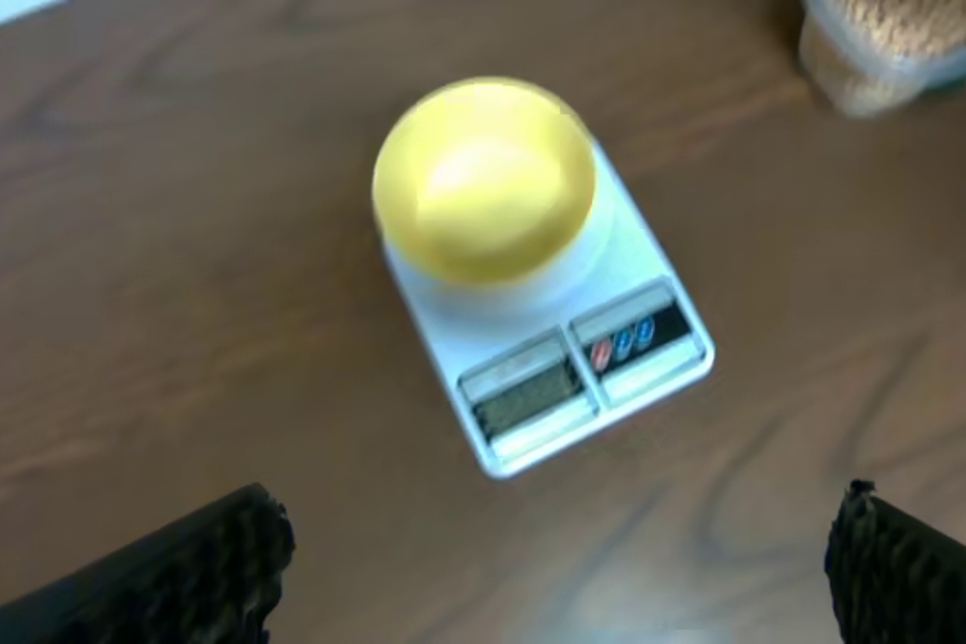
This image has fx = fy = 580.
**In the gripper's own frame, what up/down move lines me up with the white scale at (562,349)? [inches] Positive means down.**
3.7

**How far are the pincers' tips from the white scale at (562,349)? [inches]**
9.8

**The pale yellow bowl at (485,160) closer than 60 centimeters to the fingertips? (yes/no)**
Yes.

